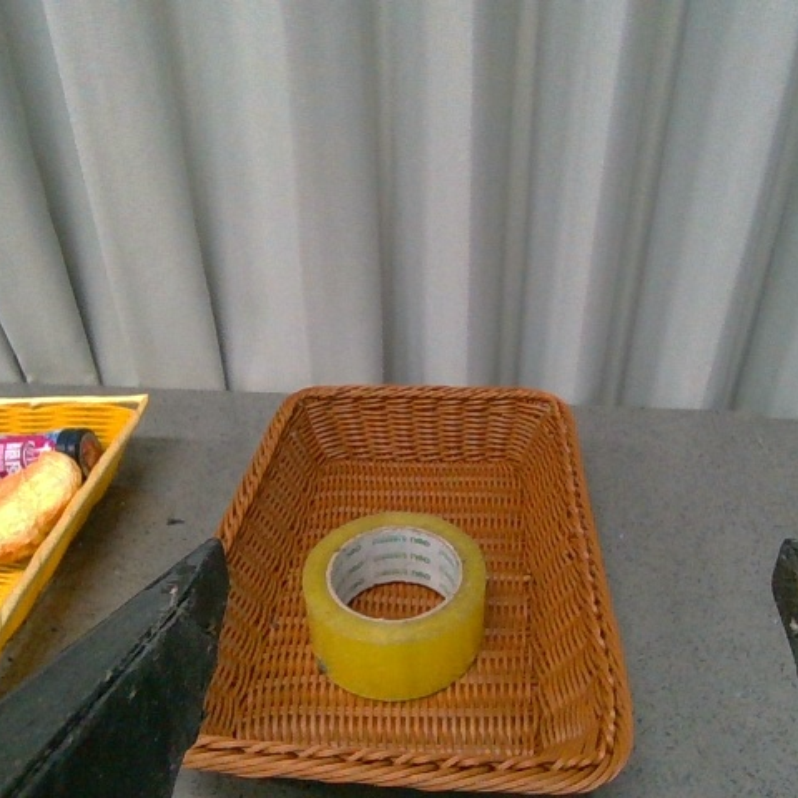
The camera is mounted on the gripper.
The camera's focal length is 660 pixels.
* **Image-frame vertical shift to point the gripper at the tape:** down
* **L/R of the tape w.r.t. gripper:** left
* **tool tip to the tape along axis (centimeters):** 16.7
